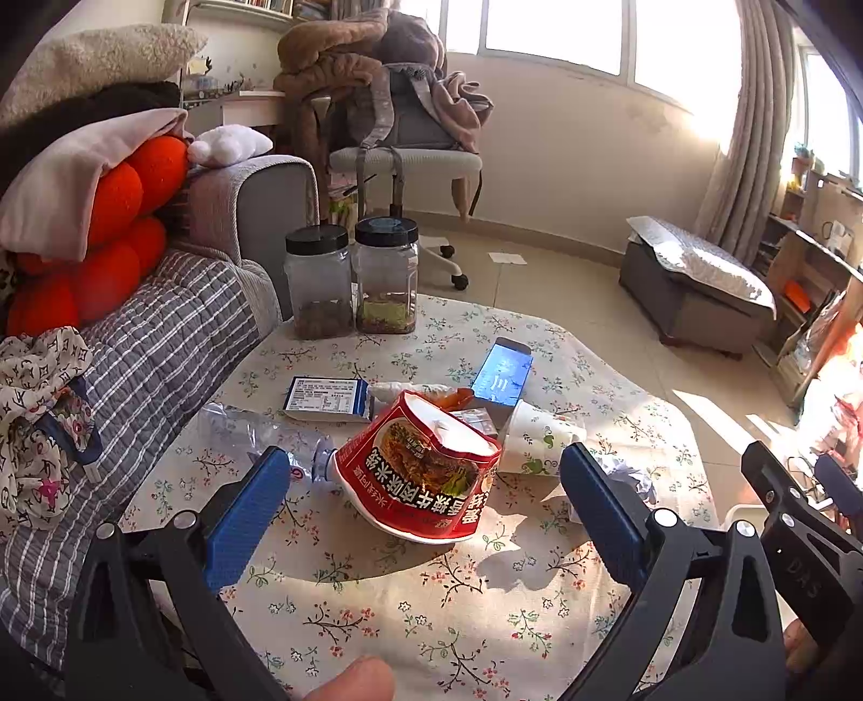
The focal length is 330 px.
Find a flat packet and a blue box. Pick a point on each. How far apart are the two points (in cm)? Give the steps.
Flat packet: at (323, 396), depth ≈ 37.1 cm
Blue box: at (501, 371), depth ≈ 38.9 cm
Offset in the image plane ≈ 21.1 cm
Depth offset = 38.9 - 37.1 = 1.8 cm
Distance = √(offset in the image plane² + depth offset²) = √(21.1² + 1.8²) = 21.2 cm
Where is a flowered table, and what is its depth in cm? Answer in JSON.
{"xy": [377, 610], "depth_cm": 20.9}
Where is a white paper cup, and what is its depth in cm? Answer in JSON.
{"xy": [539, 439], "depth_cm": 30.0}
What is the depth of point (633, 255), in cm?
124.8
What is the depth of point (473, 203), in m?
1.088
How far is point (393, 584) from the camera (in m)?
0.229
